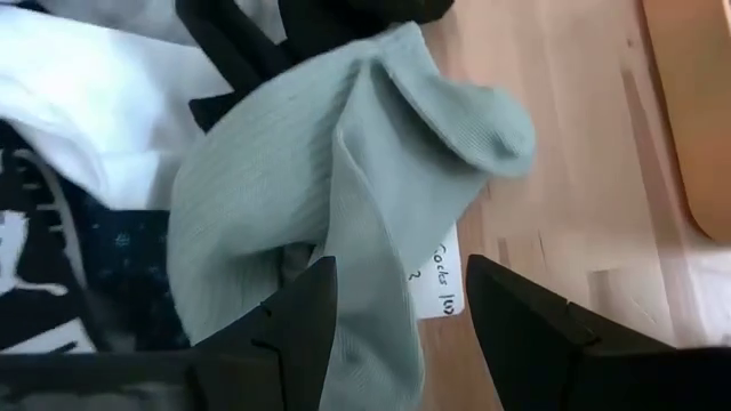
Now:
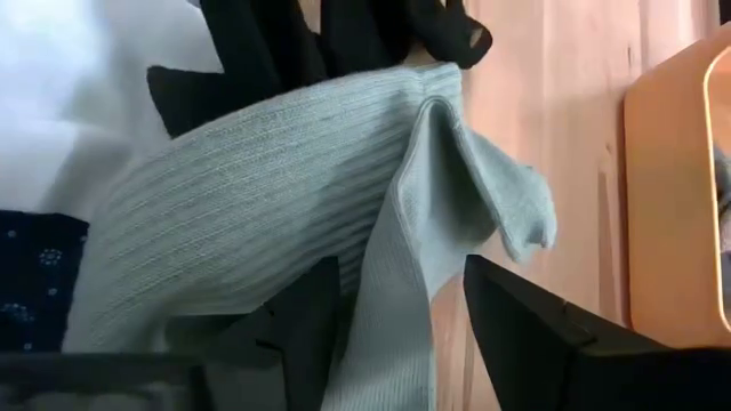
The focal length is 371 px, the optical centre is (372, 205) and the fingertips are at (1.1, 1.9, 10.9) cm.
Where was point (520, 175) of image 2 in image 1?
[467, 97]
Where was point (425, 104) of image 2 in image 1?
[364, 63]
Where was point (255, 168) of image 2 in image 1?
[249, 145]
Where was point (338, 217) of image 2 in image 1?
[322, 166]
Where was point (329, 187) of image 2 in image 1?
[310, 145]
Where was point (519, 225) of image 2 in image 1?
[472, 141]
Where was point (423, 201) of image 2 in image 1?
[374, 138]
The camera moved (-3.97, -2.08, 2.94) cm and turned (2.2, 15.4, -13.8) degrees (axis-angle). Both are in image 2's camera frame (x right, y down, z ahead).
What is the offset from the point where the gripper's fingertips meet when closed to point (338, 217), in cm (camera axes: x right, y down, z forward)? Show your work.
Same point in image 1: (322, 166)
Lens distortion: small
With the camera's turn undone = (322, 166) rotated by (-2.2, -15.4, 13.8) degrees = (226, 154)
Parallax in x = 226 − 338 = -112 px
Pixels from centre = 226 − 372 = -146 px
Depth = (focal length × move right − pixels from centre × move ahead) ÷ parallax = (371 × (-3.97) − (-146) × 2.94) ÷ (-112) = (-1472.87 − (-429.24)) ÷ (-112) = -1043.63 ÷ (-112) = 9.3 cm
Right of the camera = (x − centre x) × depth ÷ focal length = (338 − 372) × 9.3 ÷ 371 = -0.9 cm
Down from the camera = (y − centre y) × depth ÷ focal length = (217 − 205) × 9.3 ÷ 371 = 0.3 cm
Offset = (right, down, depth) − fingertips = (-0.9, 0.3, 9.3) − (1.1, 1.9, 10.9) = (-2.0, -1.6, -1.6) cm
Between the fingers? no
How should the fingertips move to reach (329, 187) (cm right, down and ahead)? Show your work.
Same point in image 1: (310, 145)
Lens distortion: small
With the camera's turn undone = (310, 145) rotated by (-2.2, -15.4, 13.8) degrees = (218, 129)
Parallax in x = 218 − 329 = -111 px
Pixels from centre = 218 − 372 = -154 px
Depth = (focal length × move right − pixels from centre × move ahead) ÷ parallax = (371 × (-3.97) − (-154) × 2.94) ÷ (-111) = (-1472.87 − (-452.76)) ÷ (-111) = -1020.11 ÷ (-111) = 9.2 cm
Right of the camera = (x − centre x) × depth ÷ focal length = (329 − 372) × 9.2 ÷ 371 = -1.1 cm
Down from the camera = (y − centre y) × depth ÷ focal length = (187 − 205) × 9.2 ÷ 371 = -0.4 cm
Offset = (right, down, depth) − fingertips = (-1.1, -0.4, 9.2) − (1.1, 1.9, 10.9) = (-2.2, -2.3, -1.7) cm
Between the fingers? no
